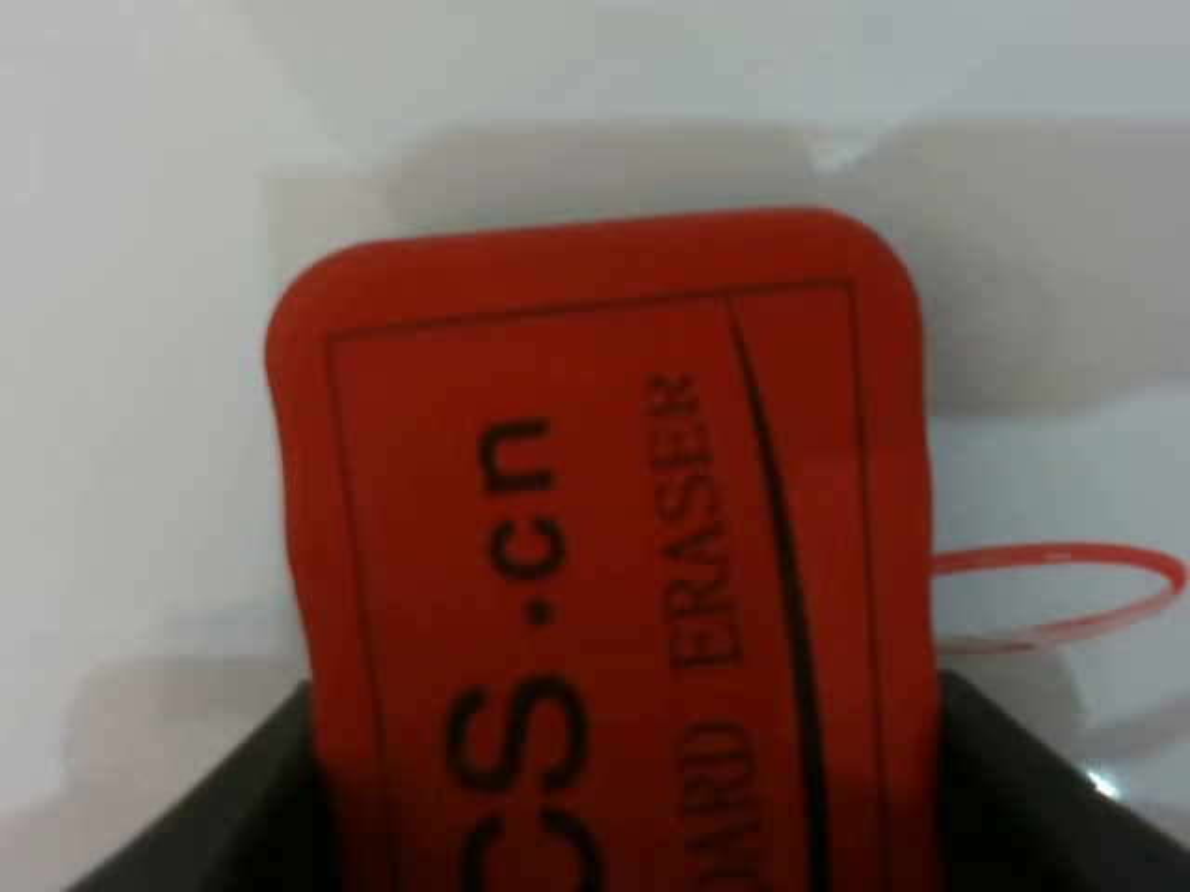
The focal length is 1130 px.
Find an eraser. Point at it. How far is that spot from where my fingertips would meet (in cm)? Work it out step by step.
Where the fingertips would meet: at (622, 729), depth: about 12.0 cm
Eraser: at (595, 560), depth: about 9.5 cm
Forward = object depth - fingertip depth = 9.5 - 12.0 = -2.5 cm
Right of the fingertips: about -0.3 cm
Down from the fingertips: about -2.0 cm
Straight-line distance = sqrt(forward^2 + right^2 + down^2) = sqrt((-2.5)^2 + (-0.3)^2 + (-2.0)^2) = 3.2 cm
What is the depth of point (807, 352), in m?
0.09
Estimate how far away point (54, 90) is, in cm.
10.7
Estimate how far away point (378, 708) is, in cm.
9.6
